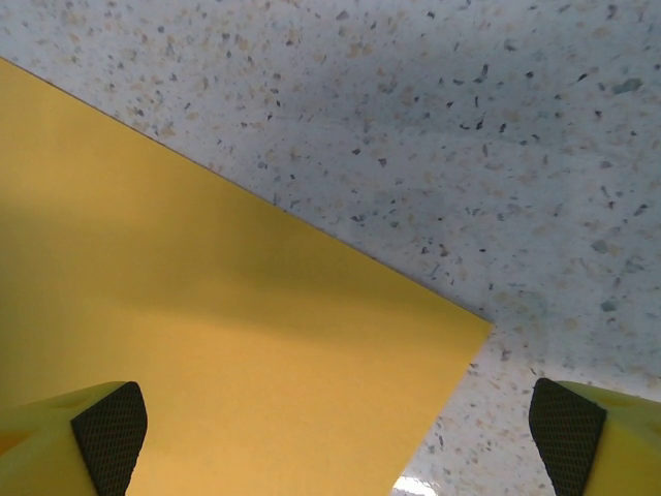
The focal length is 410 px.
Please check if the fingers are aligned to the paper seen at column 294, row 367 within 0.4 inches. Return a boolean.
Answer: False
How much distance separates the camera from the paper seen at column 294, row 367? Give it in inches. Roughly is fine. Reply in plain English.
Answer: That's 5 inches.
